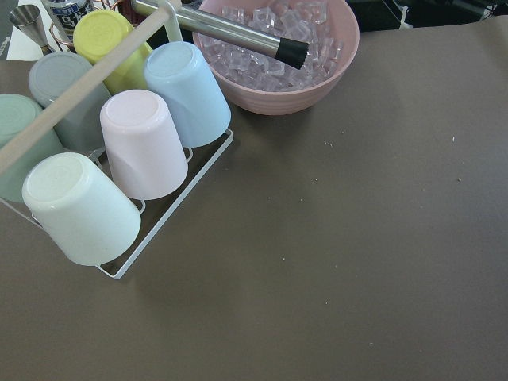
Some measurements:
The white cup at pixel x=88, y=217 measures 6.5cm across.
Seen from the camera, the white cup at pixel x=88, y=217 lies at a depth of 29.0cm.
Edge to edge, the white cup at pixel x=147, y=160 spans 6.1cm.
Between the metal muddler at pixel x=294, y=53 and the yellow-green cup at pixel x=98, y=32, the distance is 21.4cm.
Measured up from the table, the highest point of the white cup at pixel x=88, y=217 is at 16.8cm.
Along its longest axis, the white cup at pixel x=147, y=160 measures 10.0cm.
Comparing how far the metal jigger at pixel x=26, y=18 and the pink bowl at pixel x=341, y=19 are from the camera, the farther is the metal jigger.
